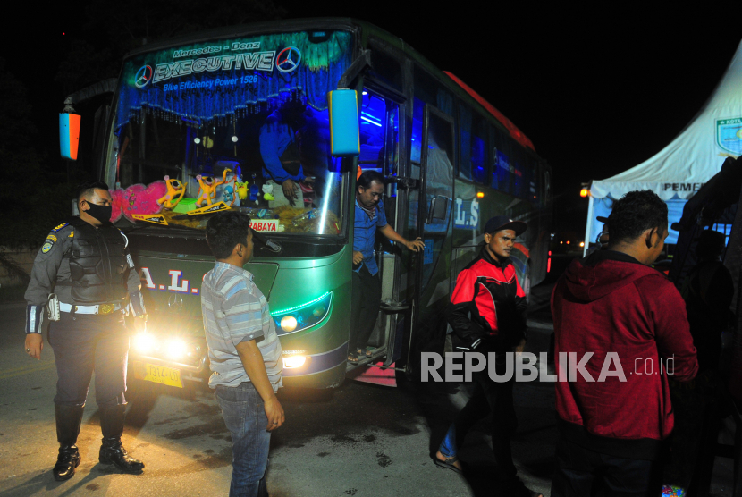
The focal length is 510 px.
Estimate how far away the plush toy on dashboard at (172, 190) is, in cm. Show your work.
Endpoints: (176, 179), (167, 208)
True span ~ 29.0 cm
Span in pixels = sqrt((176 - 167)**2 + (208 - 179)**2) = 30 px
Depth = focal length * true span / span in pixels = 510 * 29.0 / 30 = 493.0 cm
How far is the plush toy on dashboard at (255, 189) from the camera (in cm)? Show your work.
Endpoints: (256, 174), (255, 205)
True span ~ 28.6 cm
Span in pixels = sqrt((256 - 255)**2 + (205 - 174)**2) = 31 px
Depth = focal length * true span / span in pixels = 510 * 28.6 / 31 = 470.5 cm
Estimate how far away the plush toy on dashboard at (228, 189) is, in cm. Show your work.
Endpoints: (226, 168), (230, 206)
True span ~ 35.7 cm
Span in pixels = sqrt((230 - 226)**2 + (206 - 168)**2) = 38 px
Depth = focal length * true span / span in pixels = 510 * 35.7 / 38 = 479.1 cm
